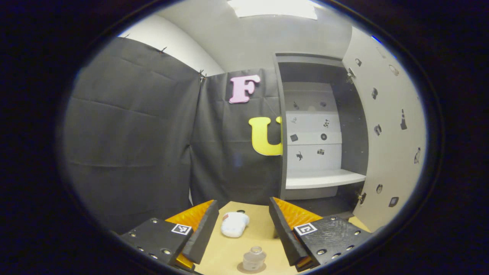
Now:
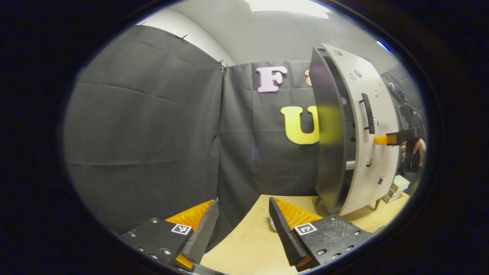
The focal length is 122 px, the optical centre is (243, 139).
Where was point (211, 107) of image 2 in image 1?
[185, 118]
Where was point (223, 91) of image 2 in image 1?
[199, 101]
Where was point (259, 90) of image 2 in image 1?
[230, 101]
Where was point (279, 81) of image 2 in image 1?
[251, 91]
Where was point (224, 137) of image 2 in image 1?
[197, 146]
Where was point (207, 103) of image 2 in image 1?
[181, 114]
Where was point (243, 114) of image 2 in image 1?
[214, 124]
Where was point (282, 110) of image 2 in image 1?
[250, 121]
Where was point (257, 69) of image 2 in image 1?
[232, 79]
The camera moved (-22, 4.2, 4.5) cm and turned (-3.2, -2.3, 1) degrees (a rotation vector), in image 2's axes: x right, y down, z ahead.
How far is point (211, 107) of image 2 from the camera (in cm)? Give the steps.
Match in image 1: (185, 118)
Lens distortion: too large to triangulate
Estimated depth ≈ 98.1 cm
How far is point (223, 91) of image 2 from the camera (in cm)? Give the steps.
Match in image 1: (199, 101)
Lens distortion: too large to triangulate
Estimated depth ≈ 109.4 cm
